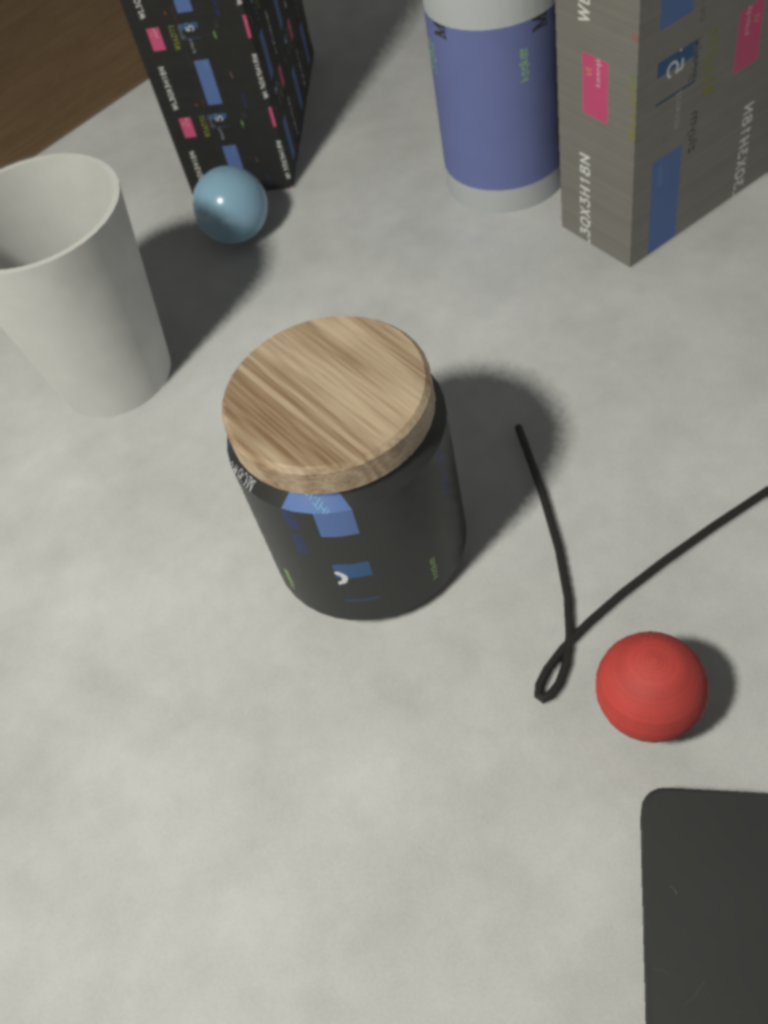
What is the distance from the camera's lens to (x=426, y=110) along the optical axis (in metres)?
0.641

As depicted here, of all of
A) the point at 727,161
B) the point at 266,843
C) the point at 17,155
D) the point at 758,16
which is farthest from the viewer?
the point at 17,155

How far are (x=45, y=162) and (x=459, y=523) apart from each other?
0.874ft

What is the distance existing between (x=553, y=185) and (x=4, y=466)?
334mm

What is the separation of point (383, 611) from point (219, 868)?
11.7cm

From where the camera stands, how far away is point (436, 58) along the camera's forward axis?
51.5 centimetres

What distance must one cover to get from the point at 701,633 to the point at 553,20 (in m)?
0.308

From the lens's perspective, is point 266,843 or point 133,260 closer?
point 266,843

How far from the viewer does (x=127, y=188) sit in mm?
644

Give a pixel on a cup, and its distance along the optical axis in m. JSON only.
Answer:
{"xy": [80, 288], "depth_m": 0.449}

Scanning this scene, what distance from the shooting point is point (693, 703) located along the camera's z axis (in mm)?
348

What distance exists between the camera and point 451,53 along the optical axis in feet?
1.647

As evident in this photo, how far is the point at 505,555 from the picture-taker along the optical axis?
0.432 meters

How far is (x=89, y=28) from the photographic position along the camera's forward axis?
2.352m

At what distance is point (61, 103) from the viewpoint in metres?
2.168

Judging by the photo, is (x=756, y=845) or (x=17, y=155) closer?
(x=756, y=845)

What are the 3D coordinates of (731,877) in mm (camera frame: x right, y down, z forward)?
(114, 120, 330)

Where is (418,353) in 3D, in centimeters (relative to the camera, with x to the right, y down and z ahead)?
(1.3, -5.8, 36.9)
